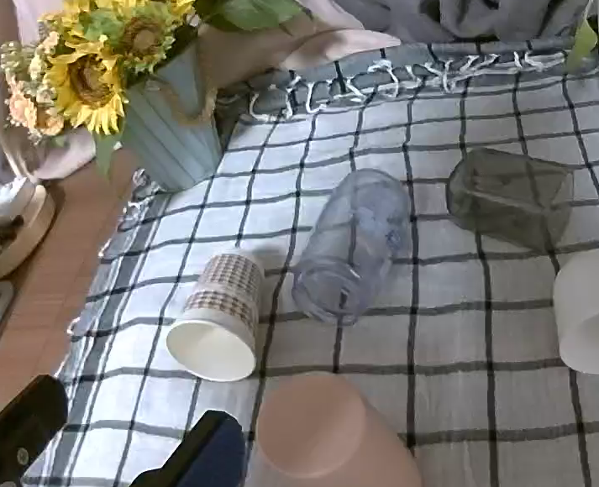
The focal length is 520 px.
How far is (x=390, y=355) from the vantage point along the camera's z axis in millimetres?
373

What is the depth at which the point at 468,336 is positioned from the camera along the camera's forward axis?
0.359m

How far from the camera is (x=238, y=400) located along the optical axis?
39.5 centimetres

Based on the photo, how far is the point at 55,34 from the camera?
46.5 cm

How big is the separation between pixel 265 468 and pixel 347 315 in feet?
0.435

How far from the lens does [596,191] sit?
41.2 cm

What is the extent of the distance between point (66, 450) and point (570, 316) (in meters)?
0.434

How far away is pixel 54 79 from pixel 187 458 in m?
0.462

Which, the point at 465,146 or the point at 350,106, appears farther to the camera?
the point at 350,106

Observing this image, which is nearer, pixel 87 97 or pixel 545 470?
pixel 545 470

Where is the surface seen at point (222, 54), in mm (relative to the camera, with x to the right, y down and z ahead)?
(-114, -249, 660)

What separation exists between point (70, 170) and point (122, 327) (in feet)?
1.469

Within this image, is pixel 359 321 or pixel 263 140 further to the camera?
pixel 263 140

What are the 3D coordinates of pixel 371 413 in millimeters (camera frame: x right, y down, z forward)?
(33, 83, 243)

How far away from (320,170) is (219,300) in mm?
229

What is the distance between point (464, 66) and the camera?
0.593 metres

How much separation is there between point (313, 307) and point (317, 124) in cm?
30.6

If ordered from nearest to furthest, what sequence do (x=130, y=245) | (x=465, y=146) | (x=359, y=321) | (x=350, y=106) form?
(x=359, y=321) < (x=465, y=146) < (x=130, y=245) < (x=350, y=106)

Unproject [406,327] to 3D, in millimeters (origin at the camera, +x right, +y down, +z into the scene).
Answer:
(80, 64, 385)

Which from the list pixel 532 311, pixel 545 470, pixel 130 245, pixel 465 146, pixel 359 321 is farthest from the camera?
pixel 130 245

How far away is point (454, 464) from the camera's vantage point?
29.6 centimetres

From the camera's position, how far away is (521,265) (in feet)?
1.266

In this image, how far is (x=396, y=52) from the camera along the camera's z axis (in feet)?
2.061
